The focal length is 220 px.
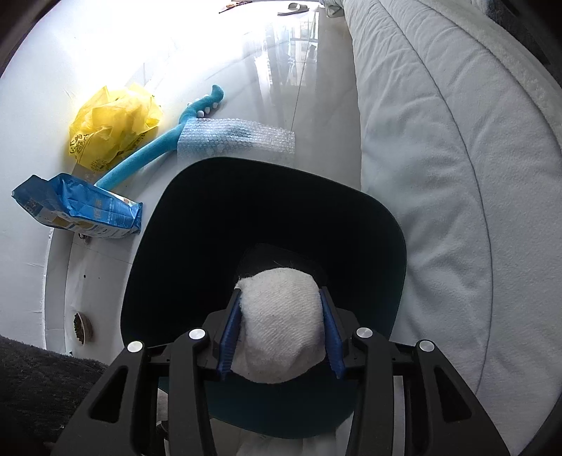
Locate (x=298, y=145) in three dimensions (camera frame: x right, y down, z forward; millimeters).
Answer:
(43, -226, 501)

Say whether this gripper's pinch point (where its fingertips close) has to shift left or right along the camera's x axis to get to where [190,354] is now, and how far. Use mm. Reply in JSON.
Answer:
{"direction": "left", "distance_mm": 33}

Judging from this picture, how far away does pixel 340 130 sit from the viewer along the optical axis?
19.96 inches

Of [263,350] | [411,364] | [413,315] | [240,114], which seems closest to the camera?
[411,364]

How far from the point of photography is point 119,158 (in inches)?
19.90

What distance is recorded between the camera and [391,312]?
14.2cm

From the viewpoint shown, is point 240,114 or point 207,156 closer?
point 207,156

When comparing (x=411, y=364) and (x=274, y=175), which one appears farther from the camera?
(x=274, y=175)

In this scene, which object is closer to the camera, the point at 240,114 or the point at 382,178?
the point at 382,178

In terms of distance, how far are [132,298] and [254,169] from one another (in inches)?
6.47

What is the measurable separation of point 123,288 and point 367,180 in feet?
1.927

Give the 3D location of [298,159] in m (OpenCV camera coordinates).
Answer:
(0.042, -0.182, 0.491)

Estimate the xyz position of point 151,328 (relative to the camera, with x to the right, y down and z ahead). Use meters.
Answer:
(-0.139, 0.099, 0.186)

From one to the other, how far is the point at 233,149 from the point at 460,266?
505 millimetres

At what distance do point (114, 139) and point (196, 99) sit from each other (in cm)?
28.0

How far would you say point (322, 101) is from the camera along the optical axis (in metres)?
0.538

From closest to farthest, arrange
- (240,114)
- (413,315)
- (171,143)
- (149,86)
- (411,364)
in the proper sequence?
(411,364) → (413,315) → (171,143) → (240,114) → (149,86)

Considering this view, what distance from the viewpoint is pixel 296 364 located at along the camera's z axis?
92 millimetres

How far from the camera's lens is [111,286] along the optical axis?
1.454ft

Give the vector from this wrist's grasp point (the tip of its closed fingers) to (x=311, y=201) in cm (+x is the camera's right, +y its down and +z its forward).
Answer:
(2.5, -6.6, 5.3)

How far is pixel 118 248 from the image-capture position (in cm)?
46.6

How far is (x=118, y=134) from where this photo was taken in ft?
1.467

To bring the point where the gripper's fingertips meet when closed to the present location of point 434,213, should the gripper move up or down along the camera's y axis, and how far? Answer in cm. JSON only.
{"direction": "up", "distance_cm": 5.0}

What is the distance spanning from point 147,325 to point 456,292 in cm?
25.7

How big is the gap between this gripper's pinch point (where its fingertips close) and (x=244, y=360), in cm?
4.8

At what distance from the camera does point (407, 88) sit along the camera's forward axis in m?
0.129

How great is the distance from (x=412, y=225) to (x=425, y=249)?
0.085 ft
